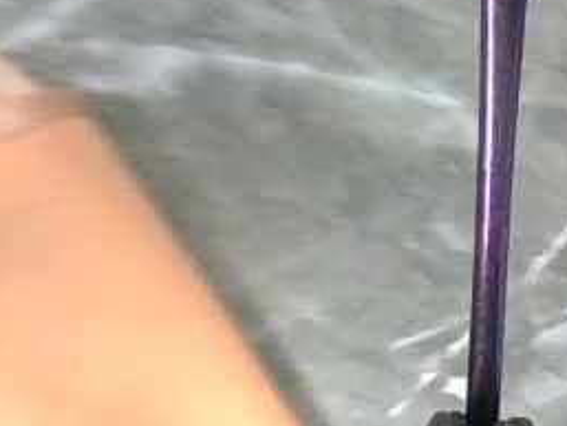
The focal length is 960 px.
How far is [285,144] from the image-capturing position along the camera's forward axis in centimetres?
27.7

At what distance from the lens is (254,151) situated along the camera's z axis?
279 millimetres

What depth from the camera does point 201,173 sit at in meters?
0.28

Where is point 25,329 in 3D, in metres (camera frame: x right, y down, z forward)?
(-0.063, 0.031, 0.265)

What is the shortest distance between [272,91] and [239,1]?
1.01 inches

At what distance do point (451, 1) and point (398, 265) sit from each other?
0.242 ft

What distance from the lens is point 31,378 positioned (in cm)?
26.6

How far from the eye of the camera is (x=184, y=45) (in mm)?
283

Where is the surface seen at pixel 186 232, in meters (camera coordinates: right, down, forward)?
(-0.026, 0.006, 0.284)

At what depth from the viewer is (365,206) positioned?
27.1cm

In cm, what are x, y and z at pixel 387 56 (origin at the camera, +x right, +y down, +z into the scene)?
(2.9, -4.3, 26.9)

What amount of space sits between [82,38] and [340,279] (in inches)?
3.79

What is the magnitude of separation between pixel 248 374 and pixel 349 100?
8.0 centimetres

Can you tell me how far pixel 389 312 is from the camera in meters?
0.27

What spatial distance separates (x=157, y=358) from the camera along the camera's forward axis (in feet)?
0.86

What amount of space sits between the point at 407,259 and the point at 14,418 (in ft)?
0.36

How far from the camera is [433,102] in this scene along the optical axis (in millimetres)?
266
